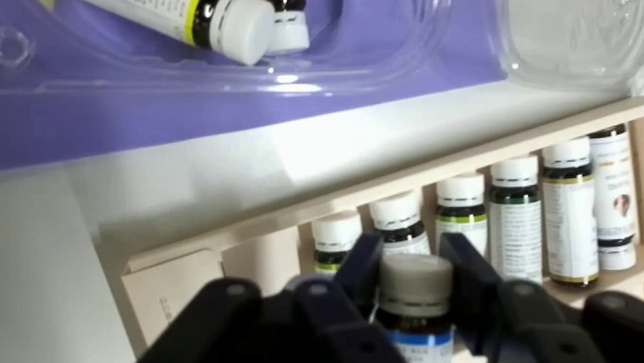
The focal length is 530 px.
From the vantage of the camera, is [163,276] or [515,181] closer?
[163,276]

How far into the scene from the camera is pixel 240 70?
0.23 metres

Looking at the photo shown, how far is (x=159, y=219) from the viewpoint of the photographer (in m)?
0.22

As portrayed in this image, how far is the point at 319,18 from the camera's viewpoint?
24.0cm

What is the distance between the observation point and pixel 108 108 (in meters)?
0.21

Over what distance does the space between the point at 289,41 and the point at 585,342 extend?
155mm

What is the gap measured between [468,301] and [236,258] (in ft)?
0.40

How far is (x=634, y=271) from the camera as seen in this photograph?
28.6 centimetres

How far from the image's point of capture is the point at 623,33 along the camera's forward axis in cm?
30.3

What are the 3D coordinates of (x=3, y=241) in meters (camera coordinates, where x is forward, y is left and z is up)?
(0.205, 0.124, -0.023)

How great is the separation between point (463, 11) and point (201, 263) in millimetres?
174

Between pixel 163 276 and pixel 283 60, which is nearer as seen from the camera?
pixel 163 276

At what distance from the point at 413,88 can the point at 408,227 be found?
0.07 metres

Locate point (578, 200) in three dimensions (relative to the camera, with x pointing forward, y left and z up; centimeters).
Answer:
(26.9, -12.8, -1.0)

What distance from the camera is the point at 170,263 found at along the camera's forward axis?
0.20 meters

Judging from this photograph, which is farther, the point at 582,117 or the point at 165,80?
the point at 582,117

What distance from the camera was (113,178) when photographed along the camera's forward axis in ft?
0.71

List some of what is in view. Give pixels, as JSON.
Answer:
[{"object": "clear plastic container", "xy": [377, 70]}]
